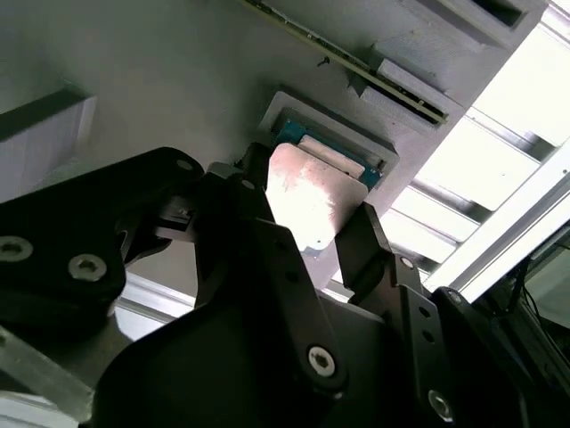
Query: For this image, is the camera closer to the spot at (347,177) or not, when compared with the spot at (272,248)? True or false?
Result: false
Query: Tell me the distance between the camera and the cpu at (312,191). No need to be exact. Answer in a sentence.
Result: The camera sees the cpu at (312,191) at a depth of 15 centimetres.
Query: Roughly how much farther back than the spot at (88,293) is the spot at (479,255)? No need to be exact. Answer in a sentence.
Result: The range offset of the spot at (479,255) beyond the spot at (88,293) is 13 centimetres.
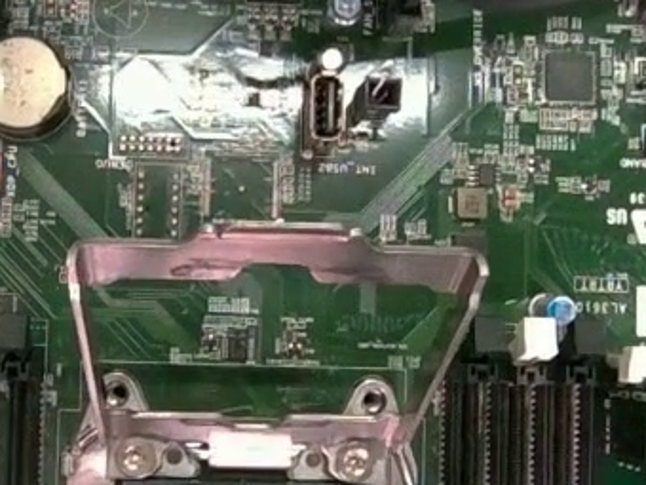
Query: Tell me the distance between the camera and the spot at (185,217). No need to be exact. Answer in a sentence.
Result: The camera sees the spot at (185,217) at a depth of 17 centimetres.
